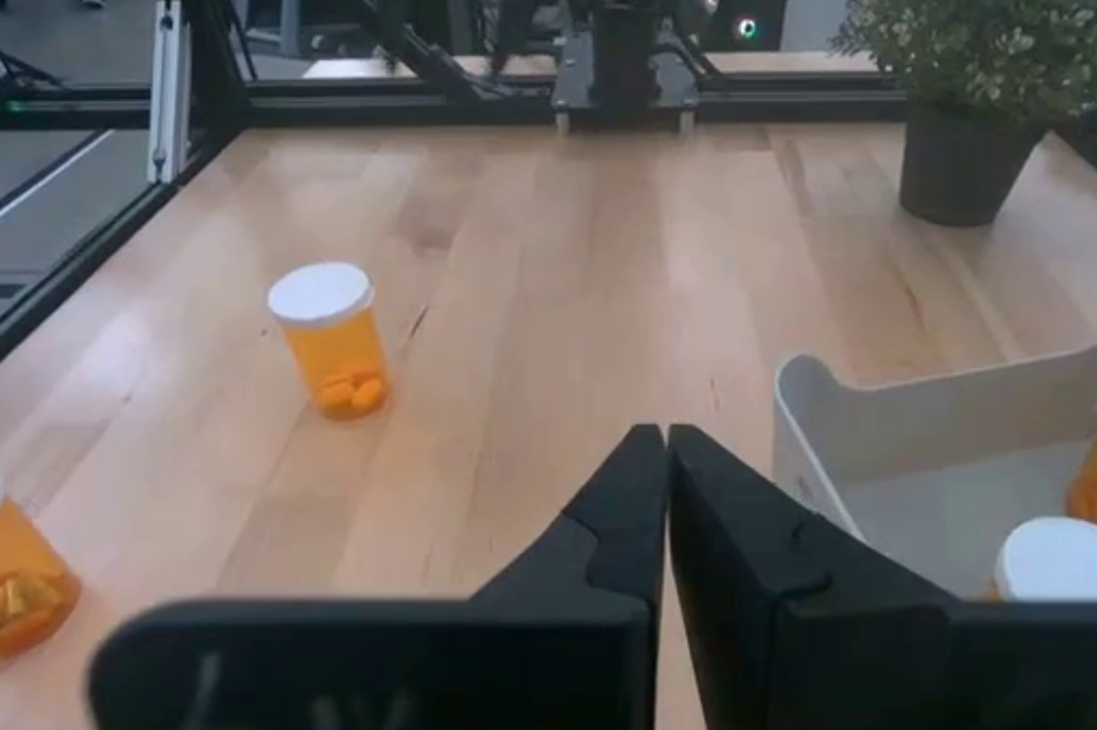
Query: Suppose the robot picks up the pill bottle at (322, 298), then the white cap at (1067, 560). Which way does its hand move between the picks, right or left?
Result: right
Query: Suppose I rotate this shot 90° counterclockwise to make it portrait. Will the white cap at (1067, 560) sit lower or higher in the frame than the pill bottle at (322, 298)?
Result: higher
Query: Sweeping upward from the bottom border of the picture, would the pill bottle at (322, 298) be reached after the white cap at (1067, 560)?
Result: yes
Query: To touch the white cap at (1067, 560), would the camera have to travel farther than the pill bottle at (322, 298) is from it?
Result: no
